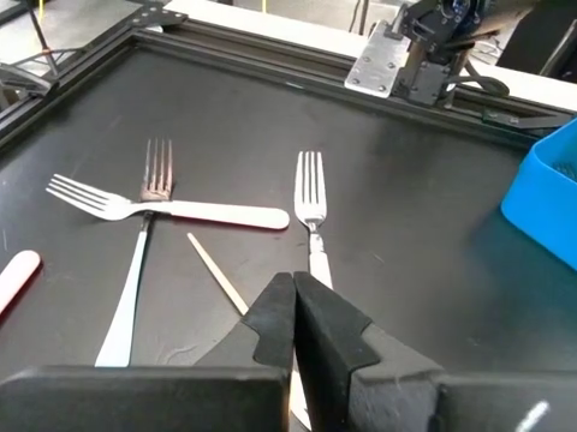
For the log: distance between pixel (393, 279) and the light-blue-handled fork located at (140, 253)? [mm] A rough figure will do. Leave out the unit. 191
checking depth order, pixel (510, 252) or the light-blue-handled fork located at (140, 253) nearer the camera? light-blue-handled fork located at (140, 253)
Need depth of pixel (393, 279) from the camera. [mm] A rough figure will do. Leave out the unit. 299
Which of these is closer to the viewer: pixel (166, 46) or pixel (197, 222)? pixel (197, 222)
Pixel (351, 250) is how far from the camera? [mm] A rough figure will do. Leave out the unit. 312
